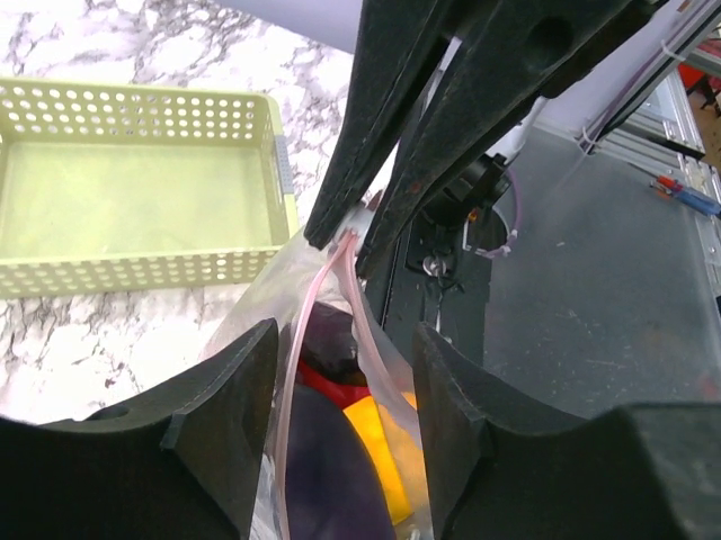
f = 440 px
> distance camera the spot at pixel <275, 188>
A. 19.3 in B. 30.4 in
A
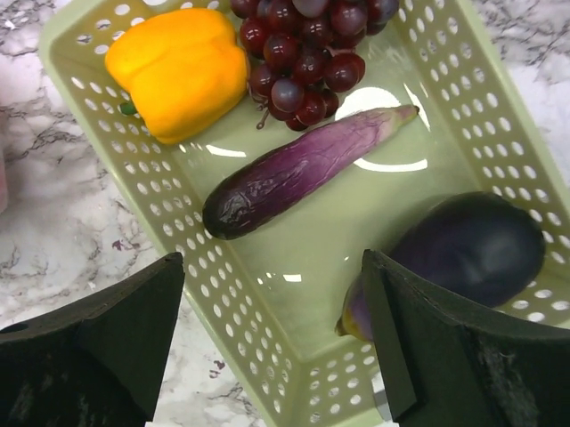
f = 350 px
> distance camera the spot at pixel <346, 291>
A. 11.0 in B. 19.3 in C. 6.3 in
A
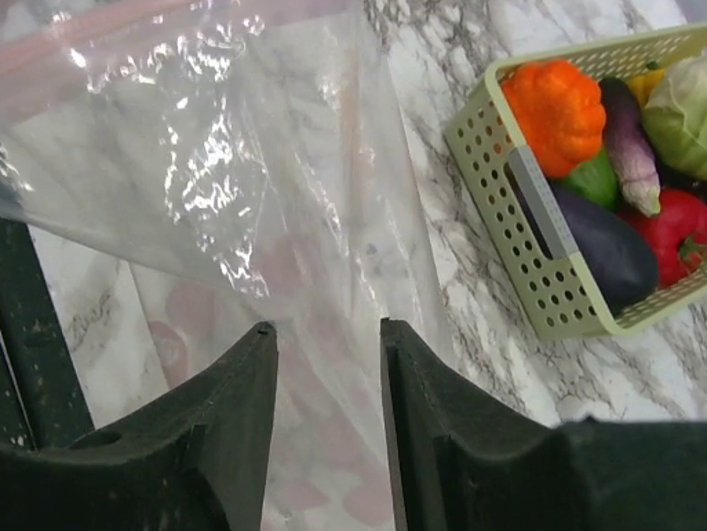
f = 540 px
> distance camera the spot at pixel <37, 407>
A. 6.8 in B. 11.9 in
B
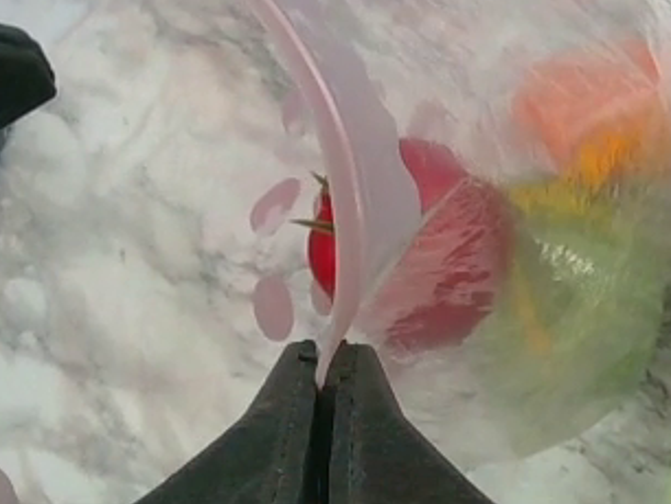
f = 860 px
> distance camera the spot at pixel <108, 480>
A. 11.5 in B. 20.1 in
B
